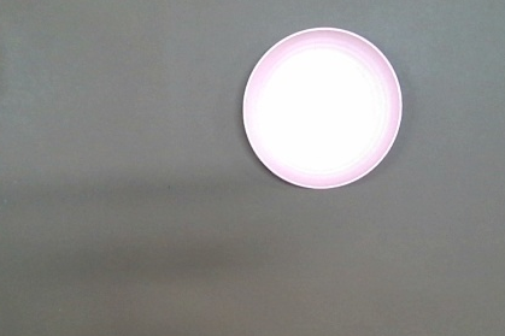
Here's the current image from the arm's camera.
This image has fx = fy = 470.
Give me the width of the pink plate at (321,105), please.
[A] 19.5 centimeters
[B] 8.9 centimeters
A
